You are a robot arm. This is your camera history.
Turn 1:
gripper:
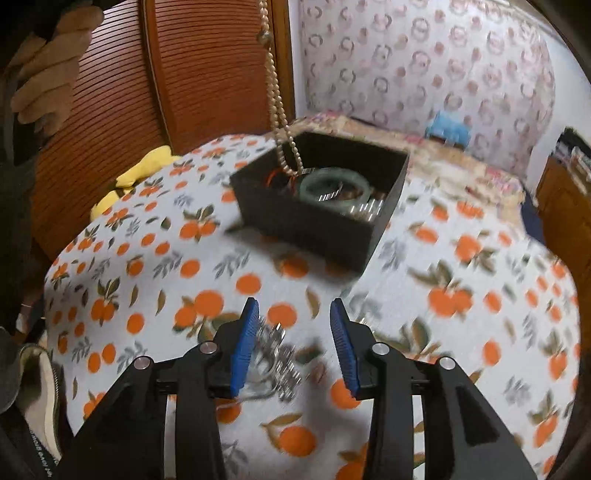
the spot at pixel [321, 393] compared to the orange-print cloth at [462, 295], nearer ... The spot at pixel [321, 393]
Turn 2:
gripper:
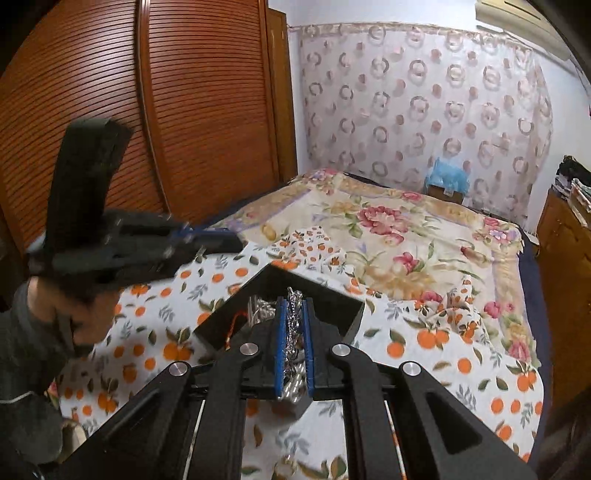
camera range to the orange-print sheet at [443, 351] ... 208 mm
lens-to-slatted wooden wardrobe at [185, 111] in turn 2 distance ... 749 mm
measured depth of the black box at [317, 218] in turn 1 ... 158 mm
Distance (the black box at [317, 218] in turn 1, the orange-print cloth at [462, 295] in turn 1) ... 138 mm
